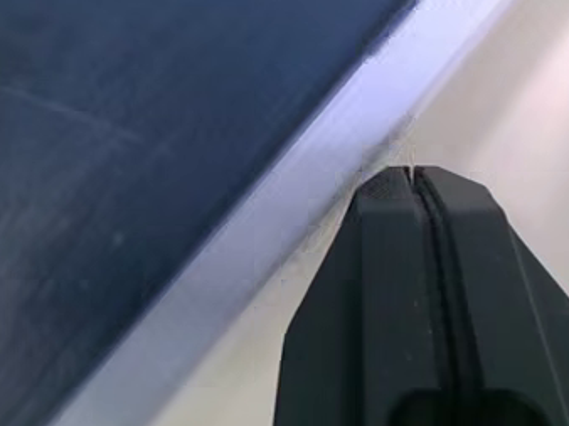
**Question:** does the surface at (231, 214) sit further than 200 mm away from the lens
(yes/no)
**Answer:** no

**Question:** Along the viewing direction, how far away is the surface at (140, 36) (mm)? Answer in a sentence.
**Answer:** That's 89 mm.

**Question:** Order the surface at (499, 295) and the surface at (93, 63) by distance to the camera: which is closest? Tell me briefly.
**Answer:** the surface at (499, 295)

**Question:** Say the depth of the surface at (179, 137). Report lengths in mm. Tell me briefly.
**Answer:** Estimated at 89 mm.

**Question:** How far is the surface at (78, 329) from me, looking through this camera (mm)? Tell me briefly.
**Answer:** Roughly 87 mm.

